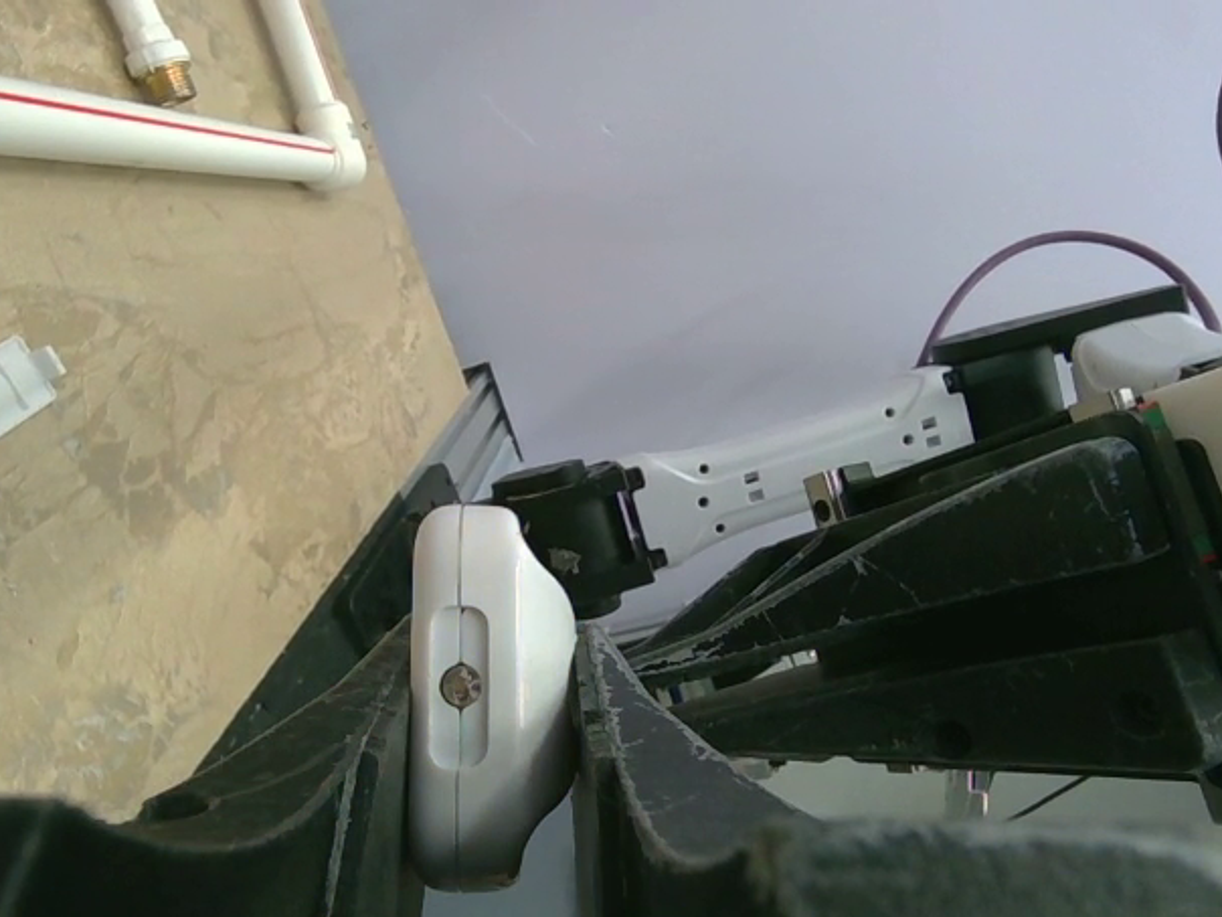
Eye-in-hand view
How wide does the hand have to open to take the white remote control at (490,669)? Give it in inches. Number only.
0.8

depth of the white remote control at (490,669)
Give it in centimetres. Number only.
10.6

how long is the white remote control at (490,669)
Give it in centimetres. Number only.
4.6

